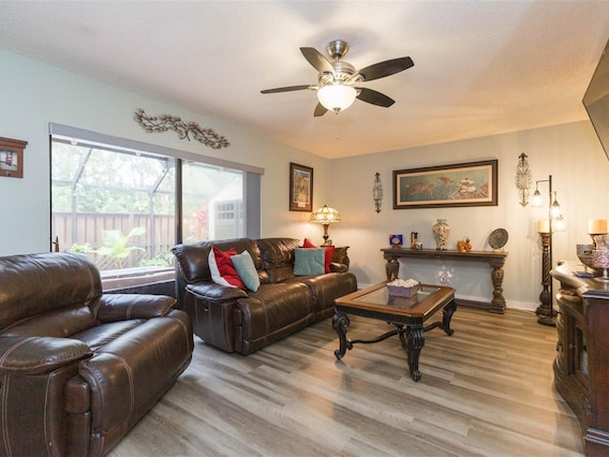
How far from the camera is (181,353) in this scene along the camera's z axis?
2135mm

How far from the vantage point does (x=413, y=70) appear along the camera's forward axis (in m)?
2.54

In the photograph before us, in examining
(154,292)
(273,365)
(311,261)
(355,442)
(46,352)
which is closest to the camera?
(46,352)

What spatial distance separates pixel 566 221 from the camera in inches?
152

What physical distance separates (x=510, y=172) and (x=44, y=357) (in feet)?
16.9

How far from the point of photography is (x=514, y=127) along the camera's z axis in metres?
4.01

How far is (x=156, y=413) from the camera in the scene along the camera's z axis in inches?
74.1

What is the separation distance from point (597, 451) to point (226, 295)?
8.12 feet

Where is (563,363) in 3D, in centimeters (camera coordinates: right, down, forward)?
(178, 93, 206)

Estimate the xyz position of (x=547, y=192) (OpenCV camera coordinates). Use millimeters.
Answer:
(3226, -476, 3987)

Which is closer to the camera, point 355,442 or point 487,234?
point 355,442

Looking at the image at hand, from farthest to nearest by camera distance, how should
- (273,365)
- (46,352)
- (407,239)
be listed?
(407,239) > (273,365) > (46,352)

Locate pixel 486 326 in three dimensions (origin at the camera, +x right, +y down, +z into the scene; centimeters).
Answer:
(209, 113, 346)

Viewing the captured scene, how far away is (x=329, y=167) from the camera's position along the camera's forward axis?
595 centimetres

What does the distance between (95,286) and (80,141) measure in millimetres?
1462

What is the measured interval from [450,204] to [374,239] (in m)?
1.38

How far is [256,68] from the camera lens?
254 cm

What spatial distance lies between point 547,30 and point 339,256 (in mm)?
3223

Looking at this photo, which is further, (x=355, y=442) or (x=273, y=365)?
(x=273, y=365)

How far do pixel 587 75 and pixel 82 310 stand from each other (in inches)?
175

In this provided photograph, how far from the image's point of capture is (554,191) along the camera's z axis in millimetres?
3945

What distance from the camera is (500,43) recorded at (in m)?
2.16

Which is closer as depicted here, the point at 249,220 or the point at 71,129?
the point at 71,129
